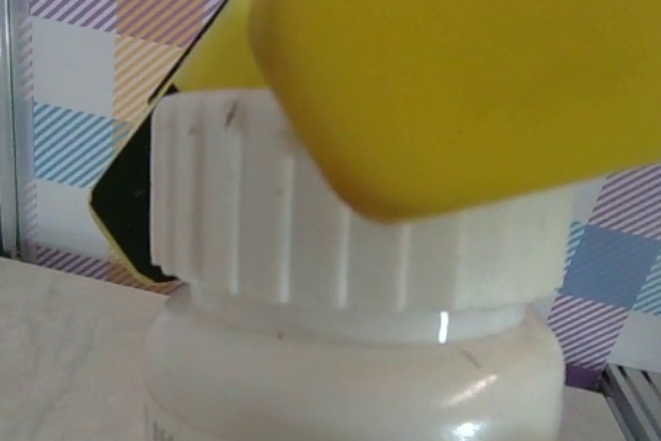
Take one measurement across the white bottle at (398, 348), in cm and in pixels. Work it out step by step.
Real size ≈ 4.3 cm
Edge pixels: (147, 348), (559, 348)
Size in pixels = 559 - 147 = 412 px
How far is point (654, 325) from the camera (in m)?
0.659
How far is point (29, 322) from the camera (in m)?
0.539
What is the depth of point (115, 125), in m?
0.623
